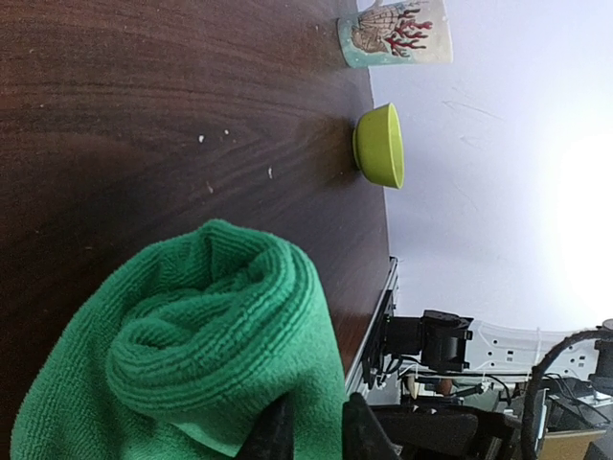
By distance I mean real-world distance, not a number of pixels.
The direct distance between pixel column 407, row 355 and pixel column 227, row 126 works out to 44.2 cm.
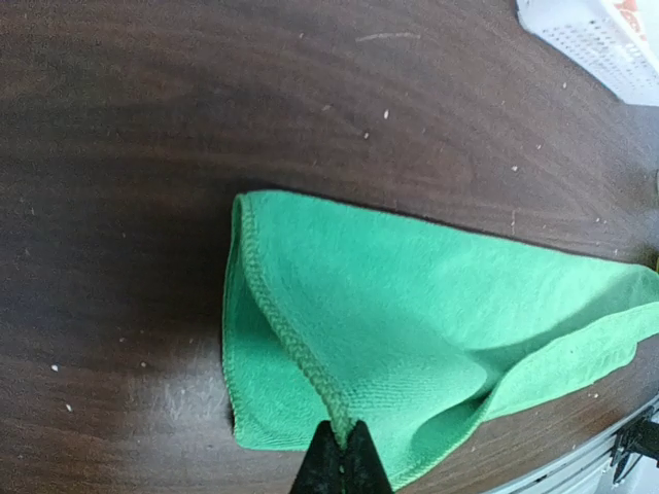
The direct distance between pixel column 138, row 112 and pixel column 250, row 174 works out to 6.9 cm.
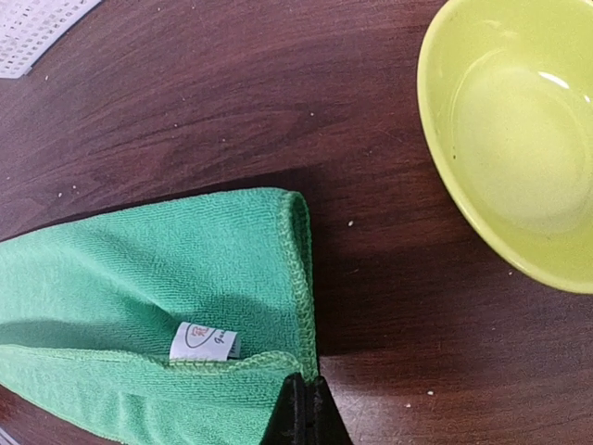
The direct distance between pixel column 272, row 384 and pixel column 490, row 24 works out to 16.7 cm.
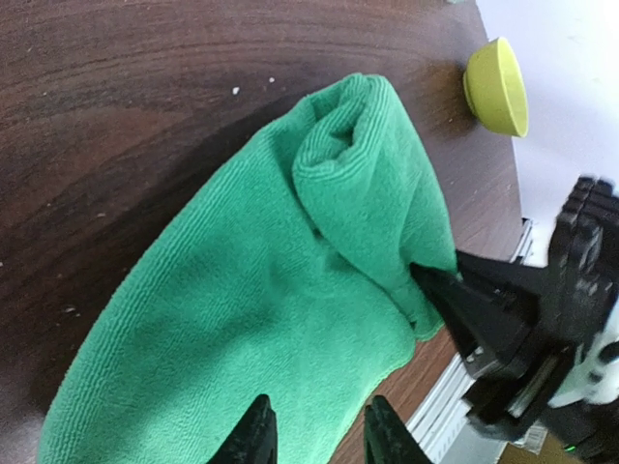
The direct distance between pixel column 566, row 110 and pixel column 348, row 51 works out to 44.8 cm.
